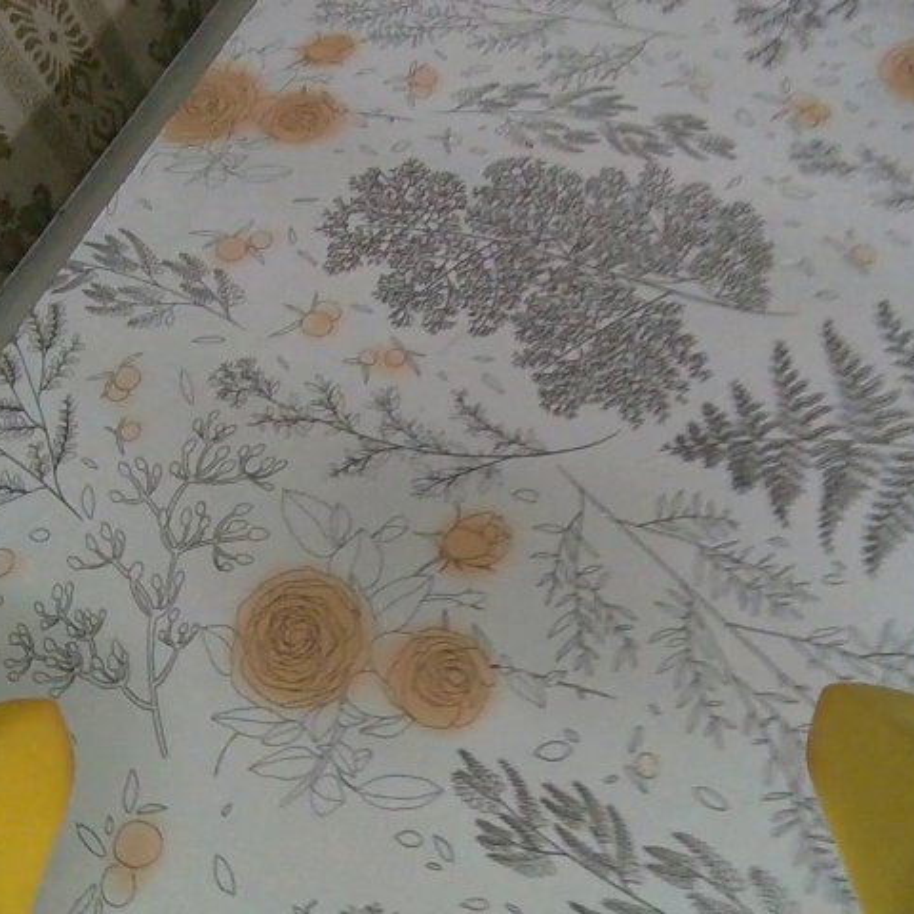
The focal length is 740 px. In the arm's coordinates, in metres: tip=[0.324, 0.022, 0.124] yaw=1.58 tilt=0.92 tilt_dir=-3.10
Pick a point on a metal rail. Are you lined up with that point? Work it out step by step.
Metal rail: at (16, 315)
Going straight down, the gripper lands at: (457, 780)
Gap right in the image ≈ -0.158 m
Gap up in the image ≈ 0.158 m
Image right, in the arm's axes = (cos(yaw), sin(yaw)) = (cos(1.58), sin(1.58)) = (-0.009, 1.000)
Image up, in the arm's axes = (-sin(yaw), cos(yaw)) = (-1.000, -0.009)
Move = gap right × image right + gap up × image up = -0.158 × (-0.009, 1.000) + 0.158 × (-1.000, -0.009) = (-0.157, -0.159) m
Goal = tip + move = (0.324, 0.022) + (-0.157, -0.159) = (0.167, -0.137) m
Length of the move = √((-0.157)² + (-0.159)²) = 0.223 m
Lined up (within 0.02 m)? 0.223 ≥ 0.02, so no
